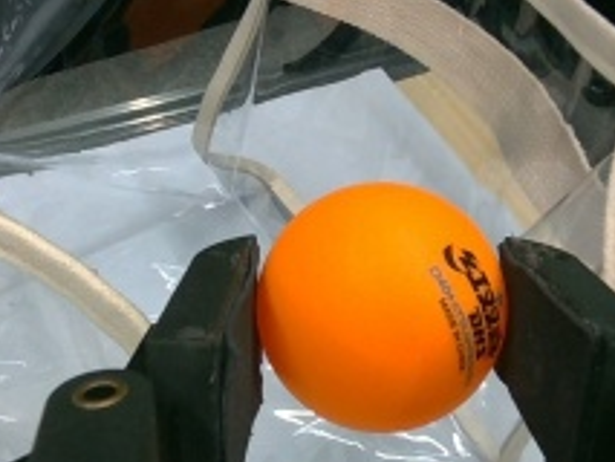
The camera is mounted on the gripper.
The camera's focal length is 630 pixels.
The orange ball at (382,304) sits 0.075 meters from the camera.
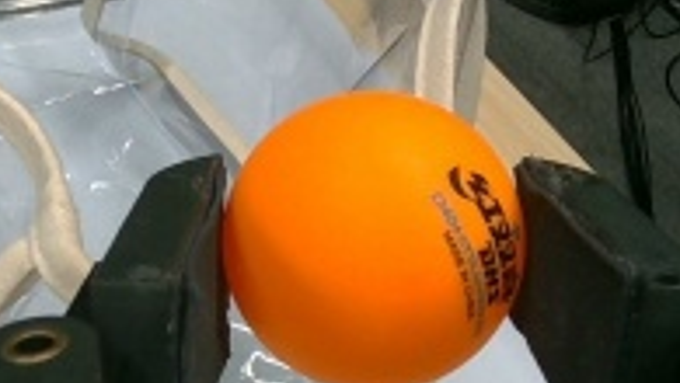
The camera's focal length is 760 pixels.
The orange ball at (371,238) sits 0.076 meters from the camera.
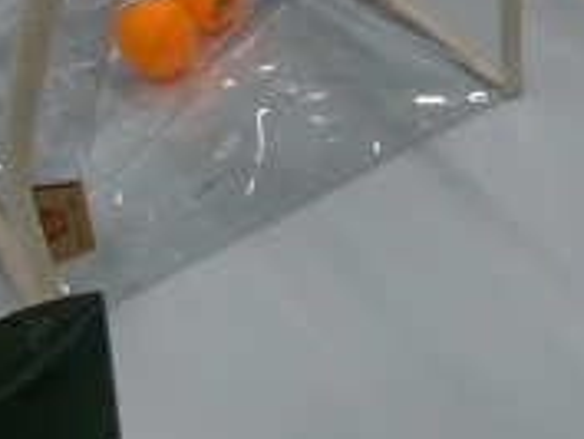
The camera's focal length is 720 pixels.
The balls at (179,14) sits 0.386 meters from the camera.
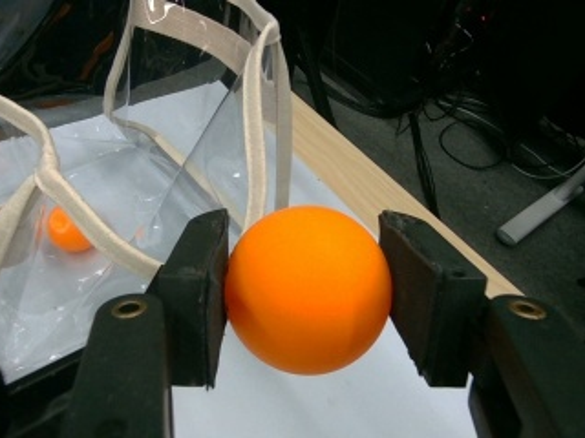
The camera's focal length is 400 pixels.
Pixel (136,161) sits 0.404 meters from the camera.
